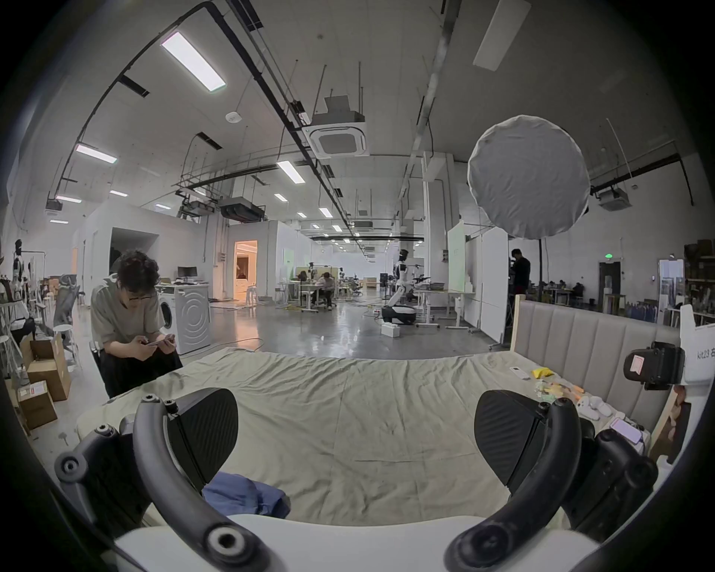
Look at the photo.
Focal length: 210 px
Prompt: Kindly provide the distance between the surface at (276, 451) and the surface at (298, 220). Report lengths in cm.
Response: Straight line: 839.7 centimetres.

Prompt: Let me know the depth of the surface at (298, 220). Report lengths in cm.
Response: It's roughly 795.3 centimetres from the lens.

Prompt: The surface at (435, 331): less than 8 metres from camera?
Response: yes

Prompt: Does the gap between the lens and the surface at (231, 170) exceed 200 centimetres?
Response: yes

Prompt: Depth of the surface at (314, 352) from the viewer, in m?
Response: The depth is 2.647 metres.

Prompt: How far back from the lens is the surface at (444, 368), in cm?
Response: 102.6 centimetres or so.

